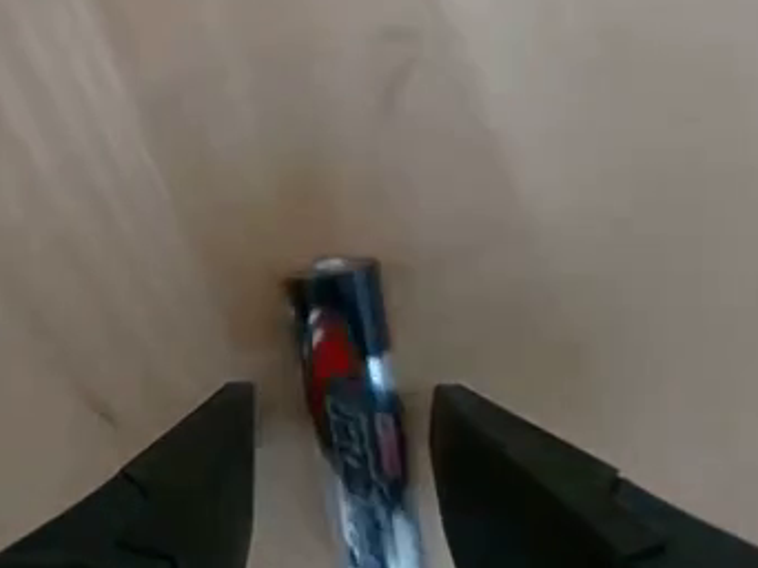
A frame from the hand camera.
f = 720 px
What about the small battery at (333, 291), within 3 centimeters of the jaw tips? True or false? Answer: True
